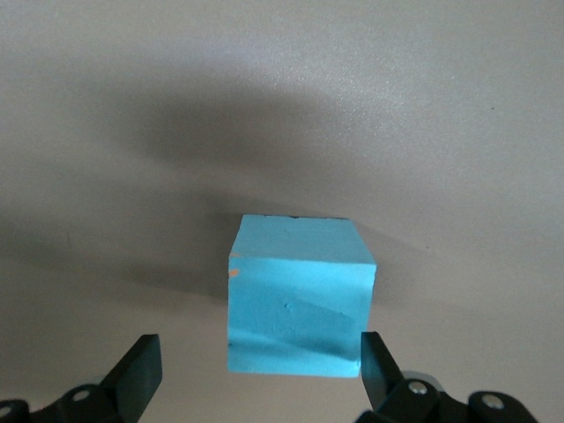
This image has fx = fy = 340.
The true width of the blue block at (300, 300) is 61 mm.
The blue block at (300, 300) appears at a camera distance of 147 mm.
